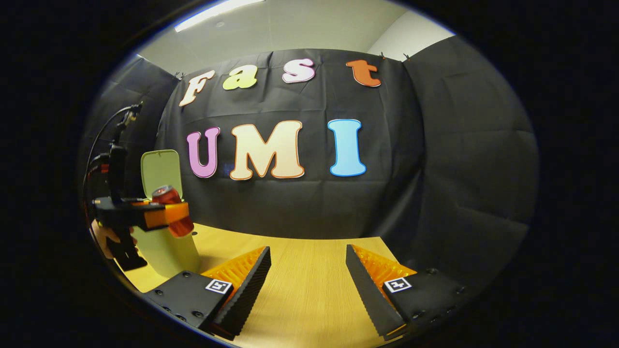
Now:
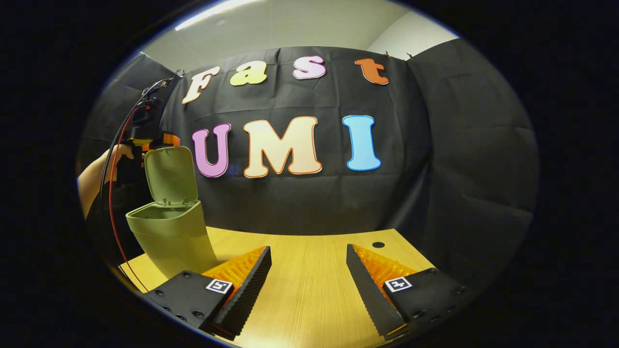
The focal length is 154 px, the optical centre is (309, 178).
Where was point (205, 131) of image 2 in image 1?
[197, 134]
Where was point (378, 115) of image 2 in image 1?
[366, 119]
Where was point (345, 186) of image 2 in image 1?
[328, 191]
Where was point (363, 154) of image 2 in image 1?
[347, 159]
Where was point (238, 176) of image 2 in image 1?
[226, 178]
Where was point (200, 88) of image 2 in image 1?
[196, 91]
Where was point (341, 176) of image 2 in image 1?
[324, 181]
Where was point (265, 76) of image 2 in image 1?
[255, 80]
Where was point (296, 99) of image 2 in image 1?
[283, 103]
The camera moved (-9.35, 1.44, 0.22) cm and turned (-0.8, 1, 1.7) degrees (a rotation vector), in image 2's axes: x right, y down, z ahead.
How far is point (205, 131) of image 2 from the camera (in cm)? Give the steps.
Match in image 1: (197, 134)
Lens distortion: too large to triangulate
Estimated depth ≈ 67.8 cm
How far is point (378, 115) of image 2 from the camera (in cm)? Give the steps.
Match in image 1: (366, 119)
Lens distortion: too large to triangulate
Estimated depth ≈ 68.2 cm
